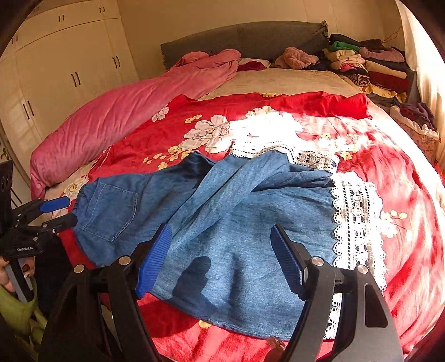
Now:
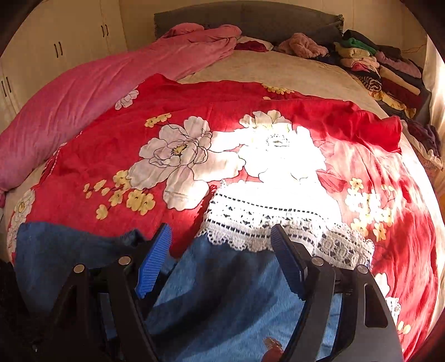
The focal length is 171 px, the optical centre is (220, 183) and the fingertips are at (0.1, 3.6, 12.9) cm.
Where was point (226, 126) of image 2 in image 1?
[237, 118]
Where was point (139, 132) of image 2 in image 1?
[181, 126]
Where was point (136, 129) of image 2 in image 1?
[179, 125]
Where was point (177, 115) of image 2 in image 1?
[206, 115]
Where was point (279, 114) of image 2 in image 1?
[270, 107]
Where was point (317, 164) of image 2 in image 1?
[296, 129]
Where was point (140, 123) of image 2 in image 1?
[180, 121]
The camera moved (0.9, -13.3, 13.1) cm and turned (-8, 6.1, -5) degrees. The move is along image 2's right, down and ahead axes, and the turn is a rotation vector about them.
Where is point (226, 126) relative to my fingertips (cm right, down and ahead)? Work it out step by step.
Match in image 1: (237, 118)
Lens distortion: too large to triangulate
Depth ~ 26.8 cm
Right of the camera ~ 0.9 cm
Down from the camera ~ -9.2 cm
Offset = (right, down, depth) - fingertips = (0.9, -9.2, 26.8) - (0.1, 3.6, 12.9) = (0.8, -12.8, 13.9) cm
Would the fingertips close on that exact spot? no
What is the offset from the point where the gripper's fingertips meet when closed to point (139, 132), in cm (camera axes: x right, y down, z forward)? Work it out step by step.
Match in image 1: (181, 126)
Lens distortion: large, but it has little effect on this depth
Without the rotation = (181, 126) rotated by (8, -6.1, 5) degrees = (165, 91)
Shift in y = 91 - 132 = -41 px
Pixels from centre = 91 - 183 = -92 px
Depth = (focal length * move down - pixels from centre * move ahead) / shift = (171 * (-13.3) - (-92) * 13.1) / (-41) = (-2274.3 - (-1205.2)) / (-41) = -1069.1 / (-41) = 26.1 cm
Right of the camera ~ -13.9 cm
Down from the camera ~ -8.8 cm
Offset = (right, down, depth) - fingertips = (-13.9, -8.8, 26.1) - (0.1, 3.6, 12.9) = (-14.0, -12.4, 13.2) cm
Would the fingertips close on that exact spot? no
